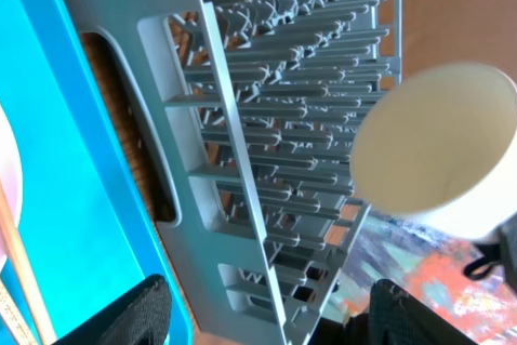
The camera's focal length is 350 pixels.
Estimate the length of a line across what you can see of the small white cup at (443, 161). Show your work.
Actual span: about 8.1 cm
Edges: (423, 72), (460, 237)
Span in pixels = sqrt((460 - 423)^2 + (237 - 72)^2) = 169 px
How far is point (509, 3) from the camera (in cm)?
67.0
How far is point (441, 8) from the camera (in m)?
0.723
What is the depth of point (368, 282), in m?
1.197
